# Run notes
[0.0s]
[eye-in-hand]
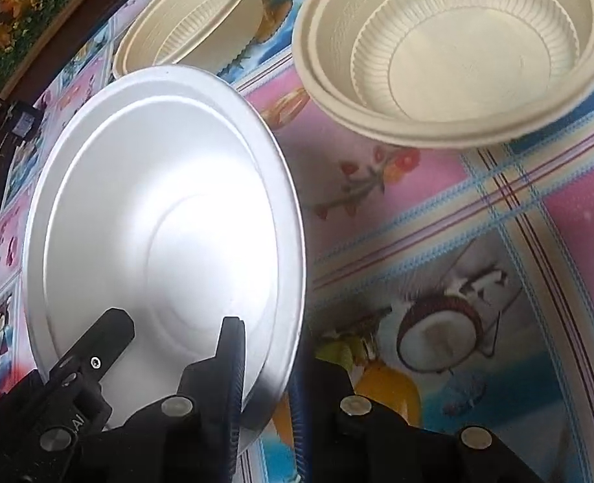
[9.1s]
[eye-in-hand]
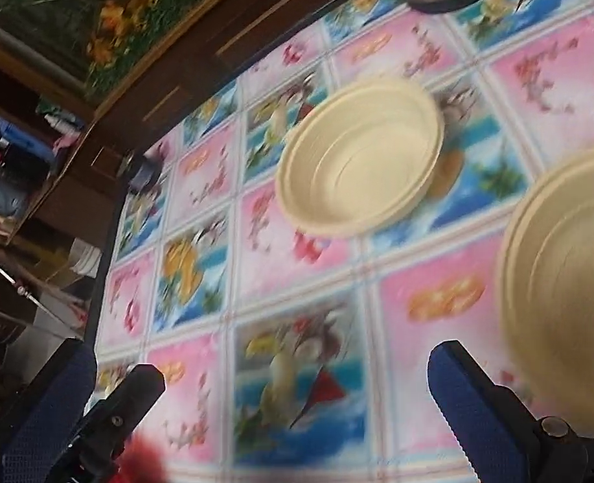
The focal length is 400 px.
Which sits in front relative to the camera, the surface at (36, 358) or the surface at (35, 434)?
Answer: the surface at (35, 434)
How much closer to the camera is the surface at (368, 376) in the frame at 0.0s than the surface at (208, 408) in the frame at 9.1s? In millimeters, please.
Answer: 187 mm
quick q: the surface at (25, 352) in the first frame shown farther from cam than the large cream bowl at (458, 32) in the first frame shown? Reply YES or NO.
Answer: YES
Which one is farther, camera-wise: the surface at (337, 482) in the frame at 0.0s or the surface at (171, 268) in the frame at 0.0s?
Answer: the surface at (171, 268) in the frame at 0.0s
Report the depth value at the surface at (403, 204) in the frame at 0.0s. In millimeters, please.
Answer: approx. 165 mm
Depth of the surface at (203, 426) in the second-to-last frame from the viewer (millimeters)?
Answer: approx. 76 mm
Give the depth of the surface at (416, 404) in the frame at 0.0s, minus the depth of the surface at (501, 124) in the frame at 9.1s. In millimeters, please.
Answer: -134 mm
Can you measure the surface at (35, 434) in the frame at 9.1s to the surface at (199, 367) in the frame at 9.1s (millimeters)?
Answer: approx. 311 mm
